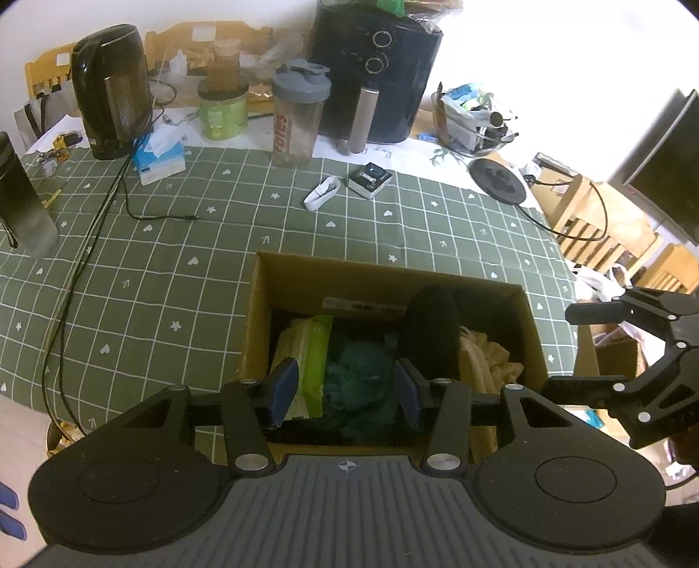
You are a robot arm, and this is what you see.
[request] I'm wondering how far pixel 228,32 is from pixel 388,138. Give it in inches. Round it.
[reply] Straight-line distance, pixel 388,138 to pixel 228,32: 23in.
[request] I'm trying to tell which is farther from the camera, pixel 228,32 or pixel 371,207.
[reply] For pixel 228,32 versus pixel 371,207, the deeper object is pixel 228,32.
[request] Of pixel 515,152 and pixel 211,357, which lies nearer to the camera?
[reply] Between pixel 515,152 and pixel 211,357, the one closer to the camera is pixel 211,357.
[request] Pixel 512,299 — depth? Give it in inches. Round it.
[reply] The distance from the camera to pixel 512,299 is 12in.
[request] How far is pixel 347,178 from me, looking through this camera? Give it in inches. Round it.
[reply] The distance from the camera to pixel 347,178 comes out to 22in.
[request] How far away from the viewer does pixel 388,138 sit? Give it in inches. Round it.
[reply] The z-distance from the camera to pixel 388,138 is 25in.
